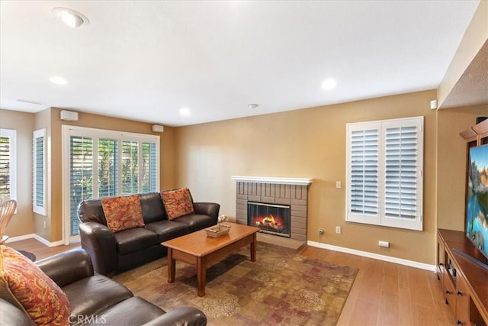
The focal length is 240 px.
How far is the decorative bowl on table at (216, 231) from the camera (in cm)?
314.3
